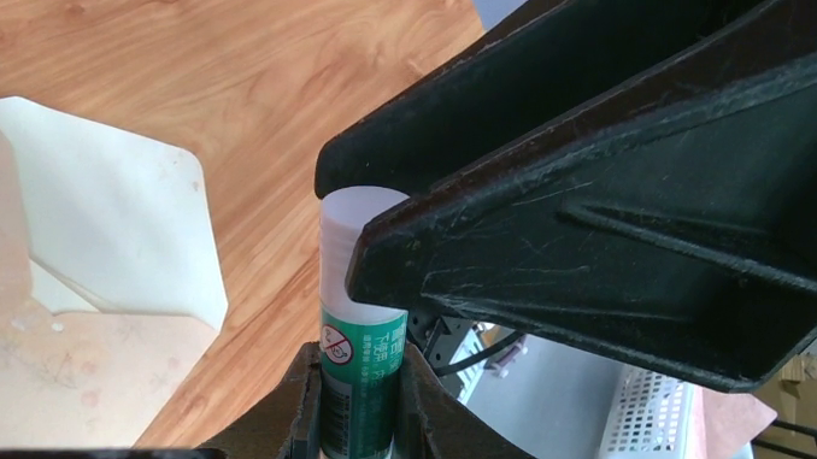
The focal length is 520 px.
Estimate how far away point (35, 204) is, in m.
0.249
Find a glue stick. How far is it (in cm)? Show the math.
Location: (362, 328)
Opposite edges: (321, 342), (404, 342)
Apparent span = 404 - 321 = 83 px
Real span ≈ 1.8 cm
Depth = focal length · real span / apparent span = 520 · 1.8 / 83 = 11.3 cm
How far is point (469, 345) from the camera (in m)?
0.482
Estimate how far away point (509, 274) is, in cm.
8.9
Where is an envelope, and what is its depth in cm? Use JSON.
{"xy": [35, 292], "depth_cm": 24.5}
